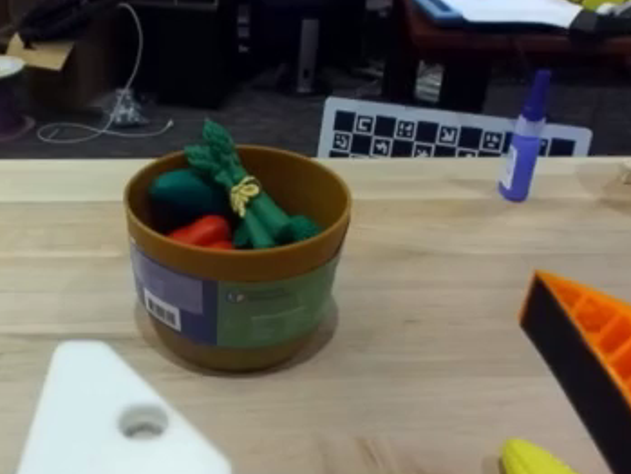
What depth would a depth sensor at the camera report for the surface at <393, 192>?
63.1 cm
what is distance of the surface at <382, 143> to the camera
174.2 cm
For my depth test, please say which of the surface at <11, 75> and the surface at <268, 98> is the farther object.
the surface at <268, 98>
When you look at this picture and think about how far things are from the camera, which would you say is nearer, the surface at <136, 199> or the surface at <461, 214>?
the surface at <136, 199>
